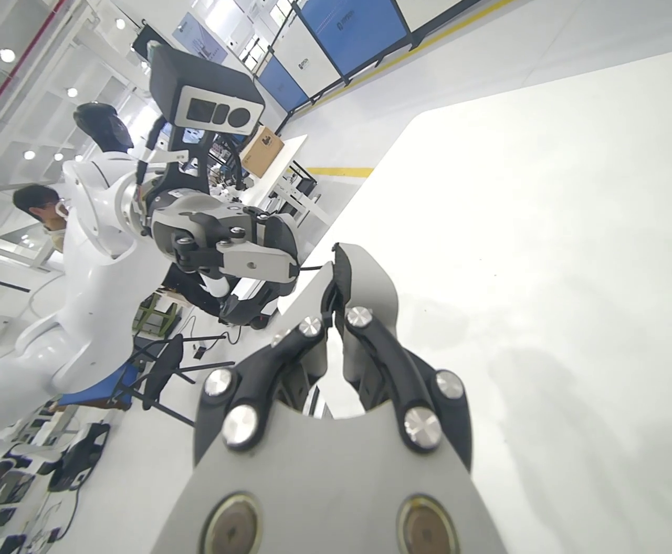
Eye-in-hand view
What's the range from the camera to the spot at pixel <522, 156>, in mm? Approximately 331 mm.
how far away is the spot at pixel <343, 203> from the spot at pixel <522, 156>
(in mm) Somewhere around 1683 mm.
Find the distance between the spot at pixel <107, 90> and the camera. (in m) It's about 4.166 m away.
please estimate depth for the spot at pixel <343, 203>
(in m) About 1.961 m from the camera.
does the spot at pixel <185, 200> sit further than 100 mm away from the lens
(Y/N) Y
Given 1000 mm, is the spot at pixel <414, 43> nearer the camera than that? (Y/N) N
